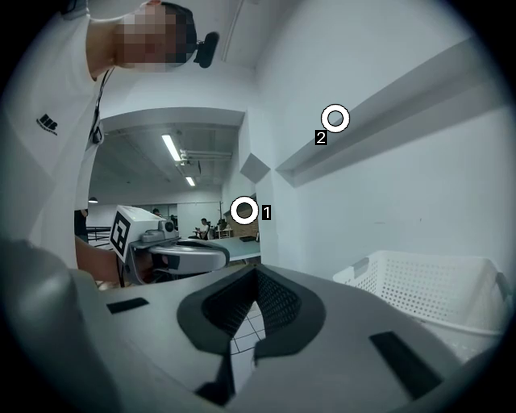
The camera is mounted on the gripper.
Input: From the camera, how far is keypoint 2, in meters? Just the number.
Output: 0.40
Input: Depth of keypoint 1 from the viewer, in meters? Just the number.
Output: 2.51
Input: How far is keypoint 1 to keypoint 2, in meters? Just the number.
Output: 2.25
